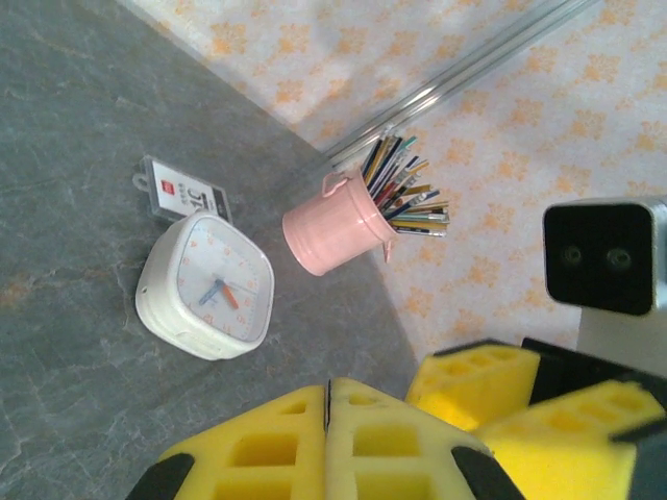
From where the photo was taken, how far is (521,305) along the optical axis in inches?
25.64

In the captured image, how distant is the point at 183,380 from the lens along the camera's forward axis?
26.7 centimetres

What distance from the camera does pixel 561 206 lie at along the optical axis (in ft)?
0.539

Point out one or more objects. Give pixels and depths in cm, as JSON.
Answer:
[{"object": "card", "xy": [183, 193], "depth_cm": 34.5}]

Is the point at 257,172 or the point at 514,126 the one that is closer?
the point at 257,172

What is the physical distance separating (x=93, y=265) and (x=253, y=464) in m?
0.224

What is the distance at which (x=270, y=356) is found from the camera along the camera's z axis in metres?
0.356

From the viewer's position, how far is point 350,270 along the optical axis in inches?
24.40

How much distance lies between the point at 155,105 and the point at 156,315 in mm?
234

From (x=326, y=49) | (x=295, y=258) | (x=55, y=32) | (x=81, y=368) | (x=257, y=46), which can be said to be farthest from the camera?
(x=326, y=49)

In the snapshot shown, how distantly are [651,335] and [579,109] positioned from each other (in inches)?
25.25

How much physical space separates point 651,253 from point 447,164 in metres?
0.643

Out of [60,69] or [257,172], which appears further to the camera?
[257,172]

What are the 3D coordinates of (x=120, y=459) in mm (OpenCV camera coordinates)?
(-108, 108, 210)

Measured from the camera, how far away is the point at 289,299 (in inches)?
16.84

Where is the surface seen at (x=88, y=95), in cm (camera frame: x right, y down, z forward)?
(-18.8, -12.2, 31.8)

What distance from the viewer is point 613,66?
2.117 feet

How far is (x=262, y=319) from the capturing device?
0.988ft
